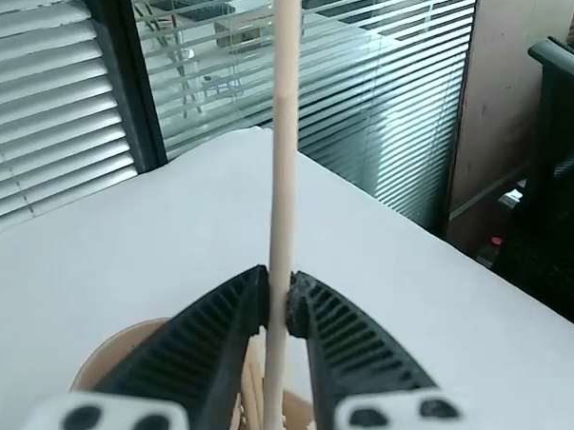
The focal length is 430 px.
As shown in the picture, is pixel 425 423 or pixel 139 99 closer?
pixel 425 423

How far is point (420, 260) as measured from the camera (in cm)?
48.4

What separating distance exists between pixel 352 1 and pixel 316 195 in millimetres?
401

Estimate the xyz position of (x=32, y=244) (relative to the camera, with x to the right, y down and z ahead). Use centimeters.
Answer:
(-29.8, 3.5, 50.6)

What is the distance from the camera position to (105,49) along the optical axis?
524mm

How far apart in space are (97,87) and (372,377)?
1.849 feet

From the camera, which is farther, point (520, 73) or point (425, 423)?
point (520, 73)

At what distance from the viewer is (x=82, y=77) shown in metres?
0.530

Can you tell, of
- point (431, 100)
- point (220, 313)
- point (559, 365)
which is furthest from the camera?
point (431, 100)

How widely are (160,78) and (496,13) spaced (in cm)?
78.2

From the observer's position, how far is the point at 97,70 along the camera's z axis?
53.8 cm

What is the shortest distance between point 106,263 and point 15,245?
0.118m

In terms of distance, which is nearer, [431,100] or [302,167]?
[302,167]

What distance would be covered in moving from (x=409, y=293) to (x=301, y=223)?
148 millimetres

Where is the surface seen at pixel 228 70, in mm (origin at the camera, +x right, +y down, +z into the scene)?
(-90, -224, 664)

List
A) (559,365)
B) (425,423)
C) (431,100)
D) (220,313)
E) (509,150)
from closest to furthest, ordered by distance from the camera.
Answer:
(425,423)
(220,313)
(559,365)
(431,100)
(509,150)

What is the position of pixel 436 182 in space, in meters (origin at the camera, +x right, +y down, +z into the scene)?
(0.410, -0.090, 1.194)

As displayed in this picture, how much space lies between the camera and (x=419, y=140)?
1049mm

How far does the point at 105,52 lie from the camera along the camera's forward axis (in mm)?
528

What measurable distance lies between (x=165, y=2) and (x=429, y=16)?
566 millimetres

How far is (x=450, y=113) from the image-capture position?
3.543 feet

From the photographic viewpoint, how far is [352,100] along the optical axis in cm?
85.1

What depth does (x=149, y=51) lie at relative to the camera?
0.577 m
